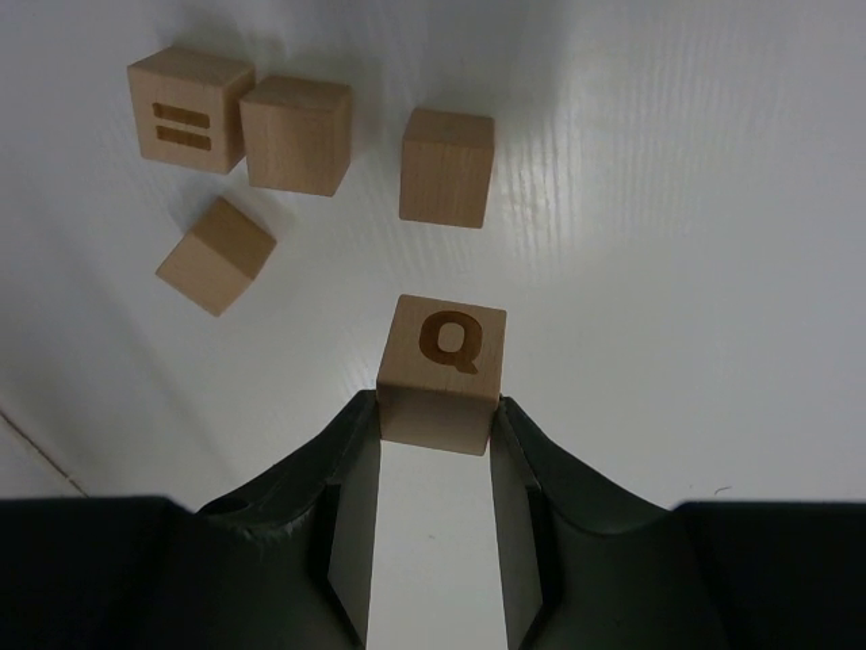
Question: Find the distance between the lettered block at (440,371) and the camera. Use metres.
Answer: About 0.133 m

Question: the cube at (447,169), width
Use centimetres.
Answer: About 2.9 cm

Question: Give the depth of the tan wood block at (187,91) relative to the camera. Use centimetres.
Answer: About 16.6 cm

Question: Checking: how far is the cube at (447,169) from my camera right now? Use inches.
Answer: About 6.9 in

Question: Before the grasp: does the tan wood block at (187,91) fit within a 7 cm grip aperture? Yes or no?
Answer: Yes

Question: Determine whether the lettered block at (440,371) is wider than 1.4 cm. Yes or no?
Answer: Yes

